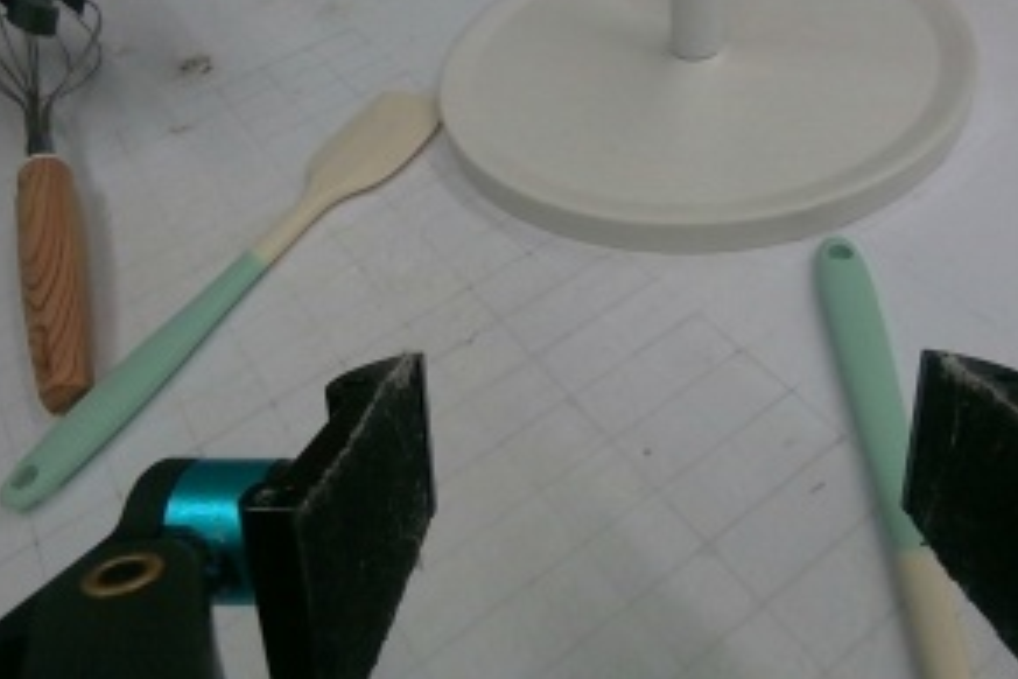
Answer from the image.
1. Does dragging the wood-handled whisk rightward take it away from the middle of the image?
No
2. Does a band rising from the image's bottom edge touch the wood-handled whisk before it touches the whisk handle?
No
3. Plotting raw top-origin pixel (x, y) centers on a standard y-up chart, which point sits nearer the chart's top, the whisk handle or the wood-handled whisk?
The whisk handle
